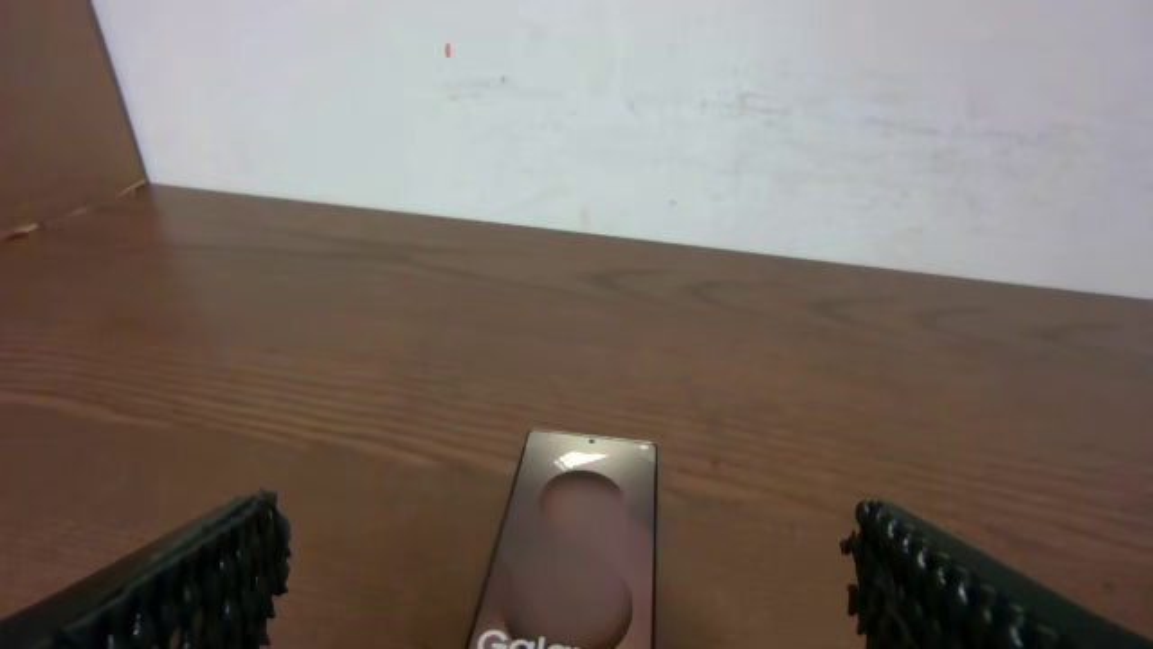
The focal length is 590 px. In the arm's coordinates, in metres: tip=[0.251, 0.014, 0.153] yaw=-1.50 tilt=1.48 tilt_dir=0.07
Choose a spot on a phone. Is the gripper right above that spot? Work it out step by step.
Phone: at (575, 539)
Going straight down, the gripper lands: below the image
Offset right in the image ≈ 0.011 m
Offset up in the image ≈ 0.127 m
Image right, in the arm's axes = (cos(yaw), sin(yaw)) = (cos(-1.50), sin(-1.50)) = (0.071, -0.997)
Image up, in the arm's axes = (-sin(yaw), cos(yaw)) = (0.997, 0.071)
Move = offset right · image right + offset up · image up = 0.011 · (0.071, -0.997) + 0.127 · (0.997, 0.071) = (0.127, -0.002) m
Target = tip + move = (0.251, 0.014) + (0.127, -0.002) = (0.378, 0.012) m
Distance to move = √(0.127² + (-0.002)²) = 0.127 m
Lined up (within 0.02 m)? 0.127 ≥ 0.02, so no
